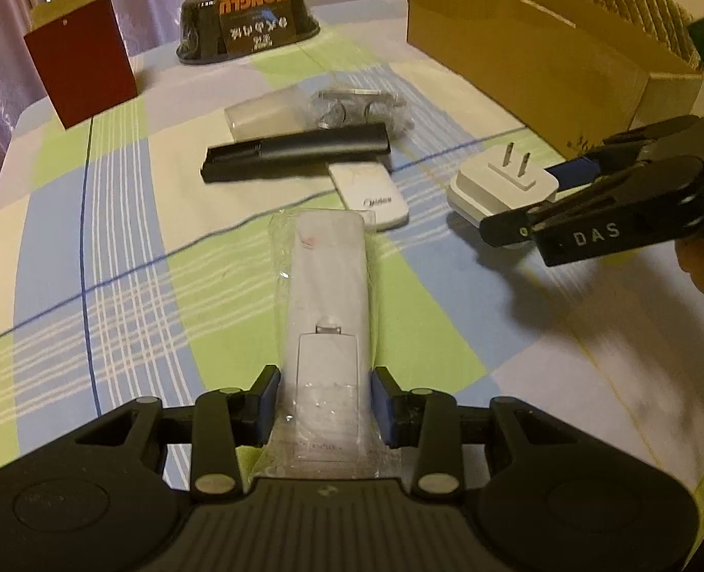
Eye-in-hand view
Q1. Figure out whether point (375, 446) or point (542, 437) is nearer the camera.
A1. Point (542, 437) is nearer.

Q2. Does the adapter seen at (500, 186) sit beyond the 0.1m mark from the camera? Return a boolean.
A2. true

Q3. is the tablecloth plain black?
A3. no, it's a plaid pattern in blue, green and pale colours.

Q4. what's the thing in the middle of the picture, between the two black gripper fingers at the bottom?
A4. a white remote in clear plastic wrap

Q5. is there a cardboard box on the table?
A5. yes, a brown one

